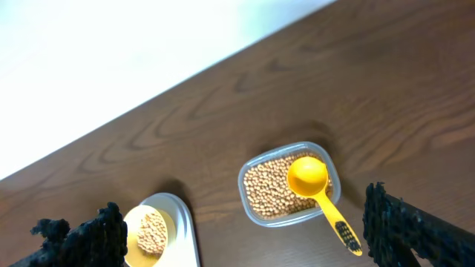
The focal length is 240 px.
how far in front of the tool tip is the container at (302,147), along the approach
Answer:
11.2 inches
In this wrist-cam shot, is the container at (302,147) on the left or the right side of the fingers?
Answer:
right
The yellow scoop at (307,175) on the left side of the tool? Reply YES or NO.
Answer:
NO
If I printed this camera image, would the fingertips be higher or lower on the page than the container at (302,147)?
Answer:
lower
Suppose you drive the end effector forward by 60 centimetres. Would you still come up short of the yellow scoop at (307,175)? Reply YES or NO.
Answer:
NO
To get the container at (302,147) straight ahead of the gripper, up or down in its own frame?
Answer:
down
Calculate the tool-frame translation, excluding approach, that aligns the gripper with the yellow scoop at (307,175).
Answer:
4.7 inches to the right, 6.3 inches down
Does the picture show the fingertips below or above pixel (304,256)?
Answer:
above
